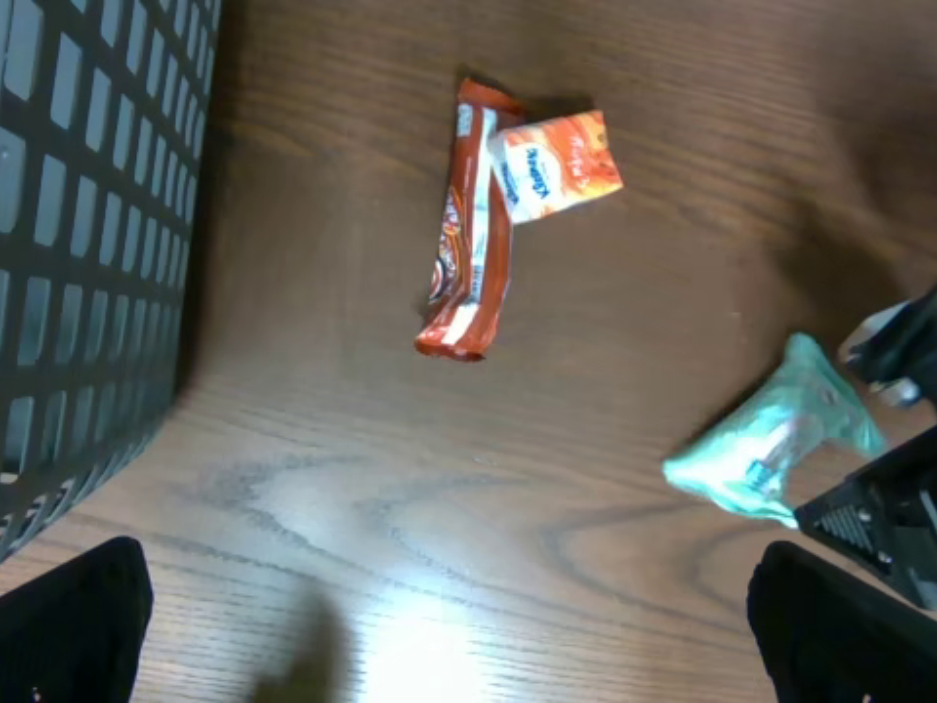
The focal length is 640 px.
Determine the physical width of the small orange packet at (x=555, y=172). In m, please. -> 0.050 meters
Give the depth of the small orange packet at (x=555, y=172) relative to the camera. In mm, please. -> 364 millimeters
